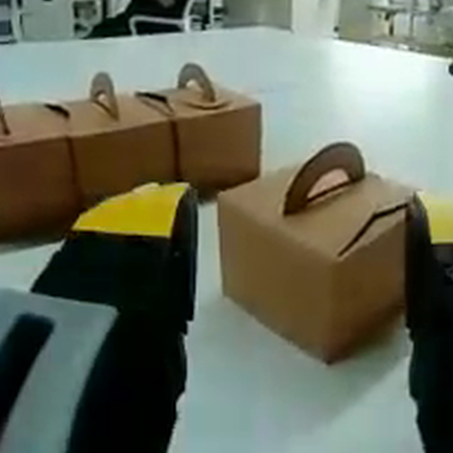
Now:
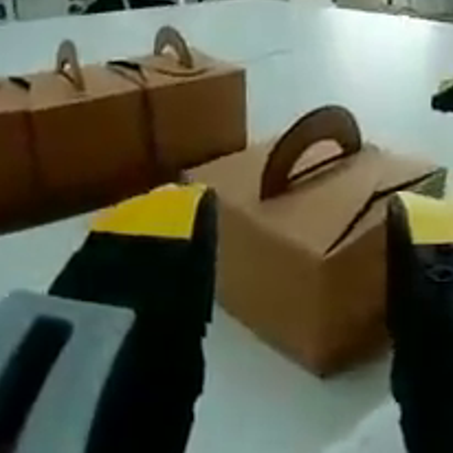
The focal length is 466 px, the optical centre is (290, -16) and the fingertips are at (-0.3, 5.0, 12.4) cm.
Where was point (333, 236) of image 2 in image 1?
[344, 242]
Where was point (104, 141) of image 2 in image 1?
[136, 166]
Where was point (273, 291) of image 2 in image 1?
[291, 292]
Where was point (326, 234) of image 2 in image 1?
[337, 241]
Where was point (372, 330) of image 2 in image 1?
[381, 326]
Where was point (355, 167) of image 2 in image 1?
[360, 192]
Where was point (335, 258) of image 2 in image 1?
[347, 260]
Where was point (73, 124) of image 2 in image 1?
[109, 150]
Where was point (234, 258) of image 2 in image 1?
[255, 264]
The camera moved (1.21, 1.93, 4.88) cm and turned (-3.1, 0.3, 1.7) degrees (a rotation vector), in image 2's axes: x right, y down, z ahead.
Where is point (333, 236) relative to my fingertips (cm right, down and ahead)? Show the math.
In image 1: (344, 242)
Lens distortion: too large to triangulate
Depth ~ 16.2 cm
Right of the camera ~ 1.7 cm
Down from the camera ~ 9.8 cm
From the fingertips = (right, down, depth) - fingertips = (1.7, 9.8, 16.2) - (-0.3, 5.0, 12.4) = (2.0, 4.8, 3.8) cm
Between the fingers? no
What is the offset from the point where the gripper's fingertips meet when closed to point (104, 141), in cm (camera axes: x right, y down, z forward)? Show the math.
In image 1: (136, 166)
Lens distortion: too large to triangulate
Depth ~ 31.6 cm
Right of the camera ~ -14.0 cm
Down from the camera ~ 11.8 cm
From the fingertips = (right, down, depth) - fingertips = (-14.0, 11.8, 31.6) - (-0.3, 5.0, 12.4) = (-13.7, 6.8, 19.2) cm
Between the fingers? no
